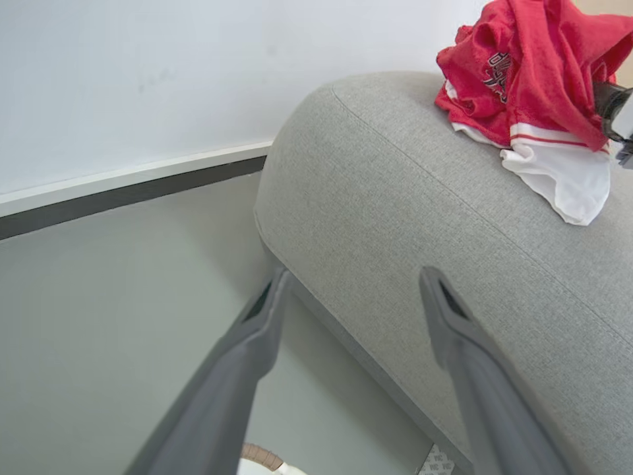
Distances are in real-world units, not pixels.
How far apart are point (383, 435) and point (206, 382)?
455 mm

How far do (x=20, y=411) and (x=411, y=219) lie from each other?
0.450 m

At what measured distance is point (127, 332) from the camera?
43.1 centimetres

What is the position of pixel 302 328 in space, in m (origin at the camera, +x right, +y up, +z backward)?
(-0.022, -0.145, -0.511)

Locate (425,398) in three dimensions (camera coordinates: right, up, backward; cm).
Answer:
(12.6, -18.6, -35.4)

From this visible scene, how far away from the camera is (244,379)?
0.075 meters

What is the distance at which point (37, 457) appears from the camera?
31.9 centimetres

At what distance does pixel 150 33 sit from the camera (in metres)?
0.422

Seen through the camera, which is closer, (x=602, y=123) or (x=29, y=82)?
(x=602, y=123)

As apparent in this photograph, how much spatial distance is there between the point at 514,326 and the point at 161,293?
453 millimetres

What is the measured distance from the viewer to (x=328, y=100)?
0.361 metres

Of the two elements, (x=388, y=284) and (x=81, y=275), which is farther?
(x=81, y=275)

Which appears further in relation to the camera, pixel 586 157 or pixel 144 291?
pixel 144 291

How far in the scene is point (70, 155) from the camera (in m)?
0.458

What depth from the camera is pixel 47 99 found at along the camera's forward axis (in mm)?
396

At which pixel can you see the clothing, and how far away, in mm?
(517,66), 295 mm

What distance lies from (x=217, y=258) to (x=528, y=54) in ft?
1.625

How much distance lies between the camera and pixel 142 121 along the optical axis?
494 millimetres
